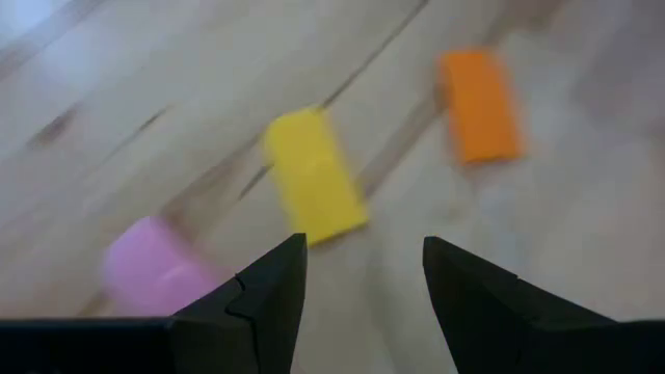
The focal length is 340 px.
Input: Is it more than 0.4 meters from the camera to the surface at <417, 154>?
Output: no
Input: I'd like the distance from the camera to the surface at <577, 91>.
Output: 0.177 meters
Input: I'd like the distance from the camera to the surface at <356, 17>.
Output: 0.178 meters
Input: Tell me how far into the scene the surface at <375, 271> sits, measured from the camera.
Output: 0.150 meters
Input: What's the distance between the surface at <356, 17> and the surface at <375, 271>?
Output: 0.131 meters
